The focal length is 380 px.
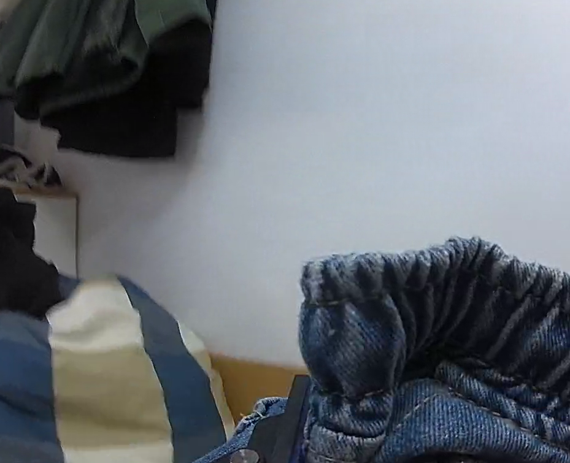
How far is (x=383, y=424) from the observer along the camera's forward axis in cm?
7.3

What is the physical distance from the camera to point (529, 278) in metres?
0.076

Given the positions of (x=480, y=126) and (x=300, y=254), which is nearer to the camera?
(x=480, y=126)

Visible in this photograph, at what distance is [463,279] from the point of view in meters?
0.080

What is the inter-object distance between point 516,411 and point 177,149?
91.2cm

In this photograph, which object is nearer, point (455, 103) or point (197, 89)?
point (455, 103)

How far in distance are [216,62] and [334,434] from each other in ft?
3.021

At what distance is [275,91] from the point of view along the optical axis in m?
0.783

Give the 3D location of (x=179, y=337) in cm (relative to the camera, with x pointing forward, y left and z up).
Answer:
(72.0, 21.6, -20.5)

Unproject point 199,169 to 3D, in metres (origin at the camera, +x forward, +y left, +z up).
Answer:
(0.859, 0.199, 0.146)

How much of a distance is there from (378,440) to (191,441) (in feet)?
1.976

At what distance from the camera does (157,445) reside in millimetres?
500

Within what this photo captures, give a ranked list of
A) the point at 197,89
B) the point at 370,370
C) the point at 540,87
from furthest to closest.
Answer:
the point at 197,89 > the point at 540,87 > the point at 370,370

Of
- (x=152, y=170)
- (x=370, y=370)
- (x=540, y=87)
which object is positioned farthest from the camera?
(x=152, y=170)

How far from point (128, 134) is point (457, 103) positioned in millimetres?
689

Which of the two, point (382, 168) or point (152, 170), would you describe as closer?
point (382, 168)

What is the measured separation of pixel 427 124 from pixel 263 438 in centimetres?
67.6

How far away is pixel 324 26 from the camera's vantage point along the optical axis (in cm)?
74.1

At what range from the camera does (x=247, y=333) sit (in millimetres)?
785

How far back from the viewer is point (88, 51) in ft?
2.053

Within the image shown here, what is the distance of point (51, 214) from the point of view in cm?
97.9

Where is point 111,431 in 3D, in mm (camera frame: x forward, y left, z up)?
(461, 269, -278)
